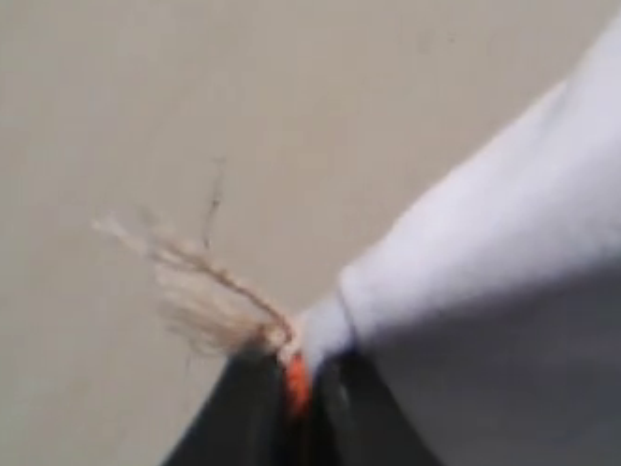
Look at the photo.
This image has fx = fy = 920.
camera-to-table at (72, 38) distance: 52.7 cm
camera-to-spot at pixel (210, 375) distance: 43.9 cm
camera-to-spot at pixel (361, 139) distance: 42.9 cm
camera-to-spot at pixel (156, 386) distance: 45.1 cm
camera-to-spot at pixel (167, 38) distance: 49.5 cm
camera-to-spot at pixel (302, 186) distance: 43.8 cm
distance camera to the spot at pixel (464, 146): 40.5 cm
